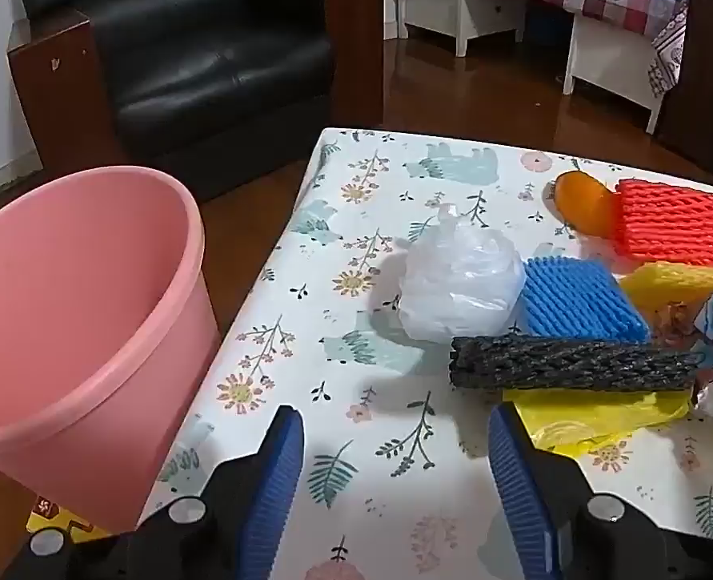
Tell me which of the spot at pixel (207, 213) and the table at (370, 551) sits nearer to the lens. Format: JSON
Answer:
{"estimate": "table at (370, 551)"}
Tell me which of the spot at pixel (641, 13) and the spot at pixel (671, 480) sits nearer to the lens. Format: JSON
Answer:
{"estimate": "spot at pixel (671, 480)"}
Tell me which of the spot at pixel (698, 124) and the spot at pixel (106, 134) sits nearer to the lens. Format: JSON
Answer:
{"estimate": "spot at pixel (106, 134)"}
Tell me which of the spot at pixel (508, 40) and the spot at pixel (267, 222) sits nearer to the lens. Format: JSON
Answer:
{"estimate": "spot at pixel (267, 222)"}
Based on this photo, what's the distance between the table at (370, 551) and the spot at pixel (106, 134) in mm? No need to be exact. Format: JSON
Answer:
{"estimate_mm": 1001}
